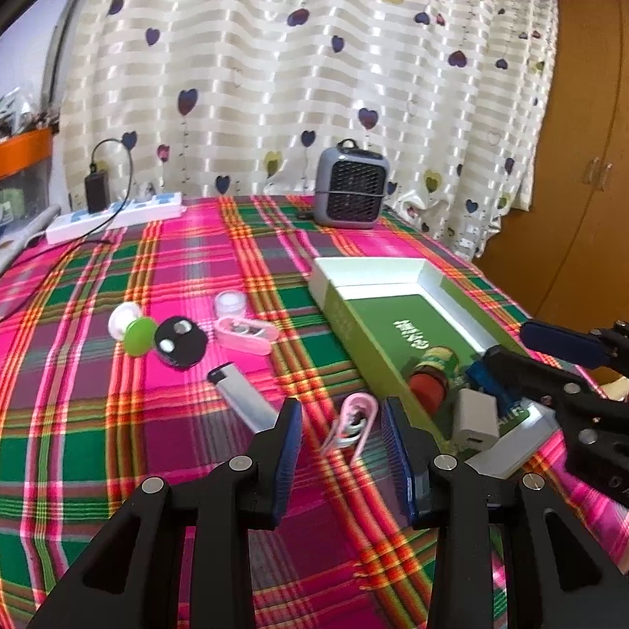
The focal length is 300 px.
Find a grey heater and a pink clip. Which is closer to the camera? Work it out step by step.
Grey heater: at (352, 175), depth ~ 40.9 cm
Pink clip: at (234, 333), depth ~ 21.4 cm
Compare the depths: 21.4 < 40.9
Answer: pink clip
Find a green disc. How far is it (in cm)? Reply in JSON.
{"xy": [137, 341], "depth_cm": 18.3}
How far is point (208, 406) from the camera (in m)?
0.179
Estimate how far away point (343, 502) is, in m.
0.150
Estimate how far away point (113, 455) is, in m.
0.132
